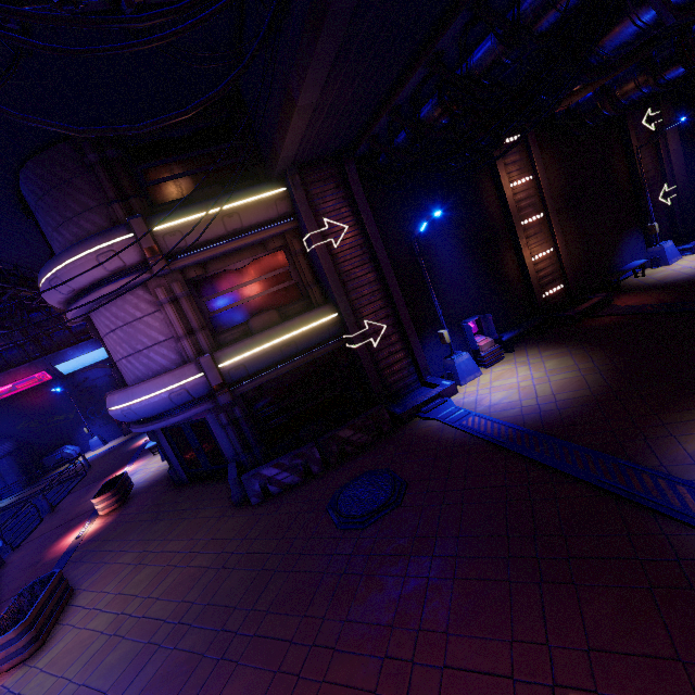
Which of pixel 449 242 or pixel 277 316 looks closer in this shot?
pixel 277 316

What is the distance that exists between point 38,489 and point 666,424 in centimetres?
3424

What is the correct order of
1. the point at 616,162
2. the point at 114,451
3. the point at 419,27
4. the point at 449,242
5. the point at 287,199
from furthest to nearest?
the point at 114,451 > the point at 616,162 > the point at 449,242 > the point at 287,199 > the point at 419,27

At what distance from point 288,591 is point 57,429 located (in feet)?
109

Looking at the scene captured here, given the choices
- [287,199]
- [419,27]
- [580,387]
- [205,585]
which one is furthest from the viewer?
[287,199]

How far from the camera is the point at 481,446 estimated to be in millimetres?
9000

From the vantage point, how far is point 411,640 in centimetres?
519

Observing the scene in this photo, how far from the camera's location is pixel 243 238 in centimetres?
1192

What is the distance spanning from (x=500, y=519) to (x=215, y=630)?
5.92 metres

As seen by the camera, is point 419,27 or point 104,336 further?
point 104,336

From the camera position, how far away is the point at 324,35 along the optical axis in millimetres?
6027

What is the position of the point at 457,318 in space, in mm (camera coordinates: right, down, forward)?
(4644, -1212, 14641)

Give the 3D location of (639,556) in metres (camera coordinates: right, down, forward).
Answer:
(4.24, 3.04, 5.05)

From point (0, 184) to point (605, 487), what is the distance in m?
19.3

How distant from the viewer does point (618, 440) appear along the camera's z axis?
24.1 ft

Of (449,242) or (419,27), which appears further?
(449,242)

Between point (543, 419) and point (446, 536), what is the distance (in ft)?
14.2

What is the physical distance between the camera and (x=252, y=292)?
12977mm

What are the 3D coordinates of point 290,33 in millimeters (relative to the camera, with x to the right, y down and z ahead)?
(-1162, -6407, 7082)

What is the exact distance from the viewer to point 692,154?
20.0 m

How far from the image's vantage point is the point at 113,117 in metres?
11.0

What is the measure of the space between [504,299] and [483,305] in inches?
45.9

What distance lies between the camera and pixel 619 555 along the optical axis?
517cm
